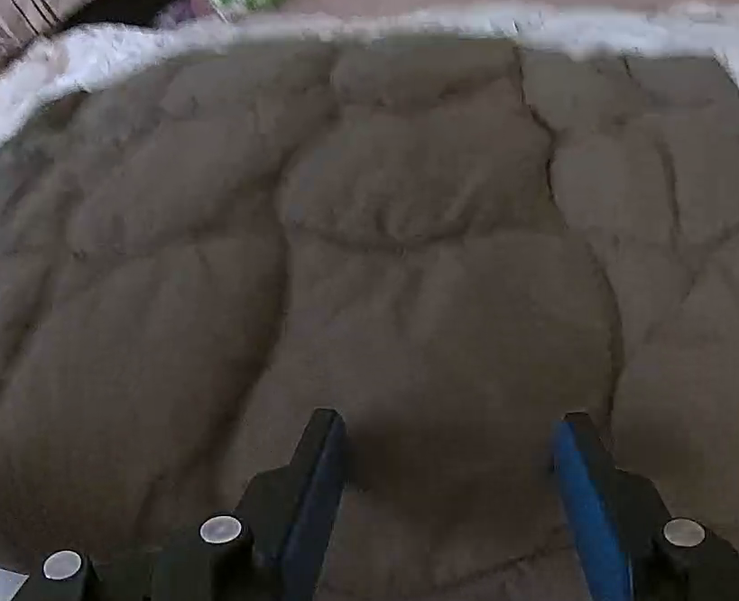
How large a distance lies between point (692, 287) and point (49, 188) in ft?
0.893

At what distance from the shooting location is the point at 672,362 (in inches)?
5.36

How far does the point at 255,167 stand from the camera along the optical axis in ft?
0.666

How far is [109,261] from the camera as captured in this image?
18.5 cm

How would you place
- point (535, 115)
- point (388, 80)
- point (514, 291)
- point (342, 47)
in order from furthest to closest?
1. point (342, 47)
2. point (388, 80)
3. point (535, 115)
4. point (514, 291)

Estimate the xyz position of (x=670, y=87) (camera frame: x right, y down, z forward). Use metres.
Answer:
(0.141, -0.102, 0.222)

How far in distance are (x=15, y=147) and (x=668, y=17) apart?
0.632 metres

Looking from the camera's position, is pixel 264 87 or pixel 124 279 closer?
pixel 124 279

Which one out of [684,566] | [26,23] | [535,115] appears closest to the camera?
[684,566]

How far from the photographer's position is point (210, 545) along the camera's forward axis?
0.245ft

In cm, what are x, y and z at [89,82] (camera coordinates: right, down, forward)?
(-37.0, -27.1, 61.2)

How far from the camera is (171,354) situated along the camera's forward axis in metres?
0.158

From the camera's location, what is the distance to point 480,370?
143 mm

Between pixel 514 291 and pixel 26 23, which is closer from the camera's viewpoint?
pixel 514 291

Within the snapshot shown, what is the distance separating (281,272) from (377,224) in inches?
1.36

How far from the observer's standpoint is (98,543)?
14.0 cm

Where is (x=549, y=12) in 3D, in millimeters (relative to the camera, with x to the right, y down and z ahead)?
(192, -322, 533)

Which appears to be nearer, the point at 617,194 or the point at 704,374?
the point at 704,374

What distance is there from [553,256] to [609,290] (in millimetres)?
20

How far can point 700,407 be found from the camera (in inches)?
4.95

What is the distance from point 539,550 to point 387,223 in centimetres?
10.8

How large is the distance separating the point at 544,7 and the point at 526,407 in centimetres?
55.9

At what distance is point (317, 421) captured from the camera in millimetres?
116
